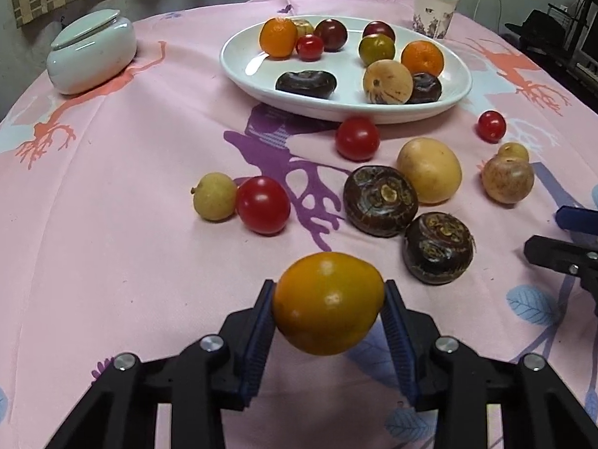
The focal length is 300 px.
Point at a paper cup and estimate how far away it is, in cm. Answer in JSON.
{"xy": [432, 7], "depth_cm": 34.7}
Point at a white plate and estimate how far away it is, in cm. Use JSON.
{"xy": [242, 58], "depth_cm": 27.8}
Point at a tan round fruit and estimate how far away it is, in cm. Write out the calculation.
Pixel: (427, 162)
Opposite edges: (411, 139), (450, 197)
Size in the image = sqrt((450 - 411)**2 + (197 - 139)**2) = 70 px
Actual size ~ 4.4 cm
Depth = focal length * actual size / size in the image = 300 * 4.4 / 70 = 18.9 cm
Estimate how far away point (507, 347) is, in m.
0.13
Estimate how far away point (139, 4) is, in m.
0.67
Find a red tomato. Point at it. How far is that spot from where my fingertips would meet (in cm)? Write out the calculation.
Where the fingertips would meet: at (327, 288), depth ~ 13.1 cm
Red tomato: at (261, 198), depth ~ 15.5 cm
Forward = object depth - fingertip depth = 15.5 - 13.1 = 2.4 cm
Right of the fingertips ~ -3.5 cm
Down from the fingertips ~ -4.1 cm
Total distance = sqrt(forward**2 + right**2 + down**2) = sqrt(2.4**2 + (-3.5)**2 + (-4.1)**2) = 5.9 cm
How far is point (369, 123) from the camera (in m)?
0.20
